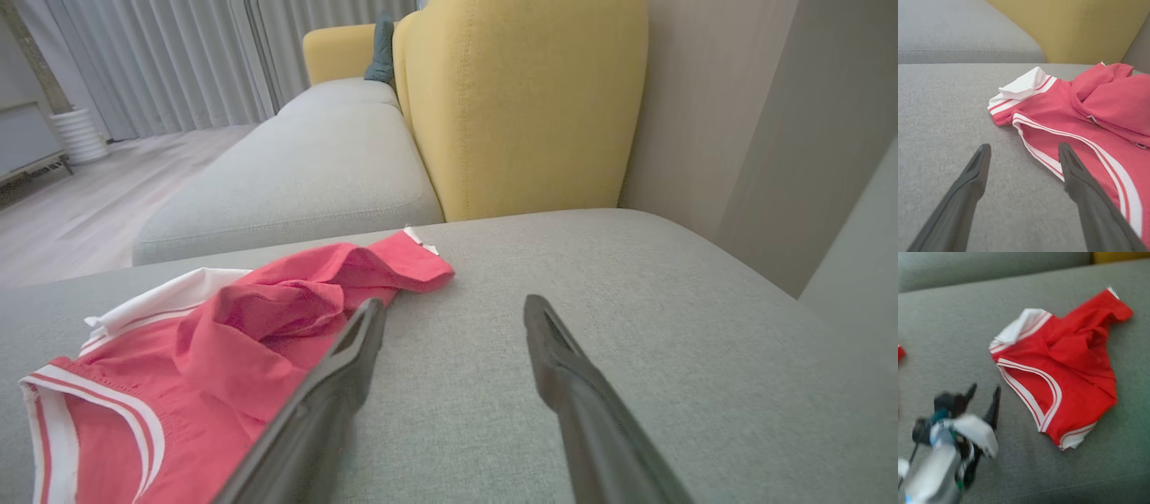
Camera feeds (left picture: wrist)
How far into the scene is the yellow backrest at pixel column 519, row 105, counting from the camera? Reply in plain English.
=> 19.3 inches or so.
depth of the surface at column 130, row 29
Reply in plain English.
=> 108.6 inches, roughly.
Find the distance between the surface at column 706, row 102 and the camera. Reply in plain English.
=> Estimated at 17.5 inches.
